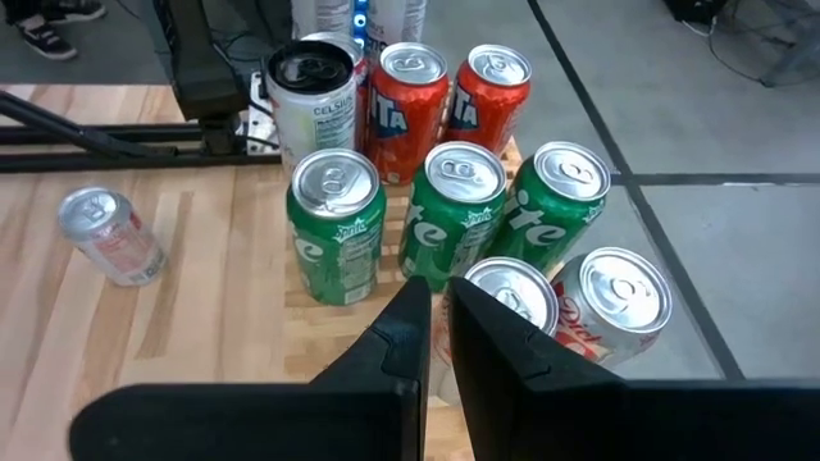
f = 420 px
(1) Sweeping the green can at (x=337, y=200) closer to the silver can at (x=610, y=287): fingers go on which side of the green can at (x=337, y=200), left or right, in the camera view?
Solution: Left.
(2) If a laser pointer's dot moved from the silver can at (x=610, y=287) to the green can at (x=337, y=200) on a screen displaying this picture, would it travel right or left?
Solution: Left.
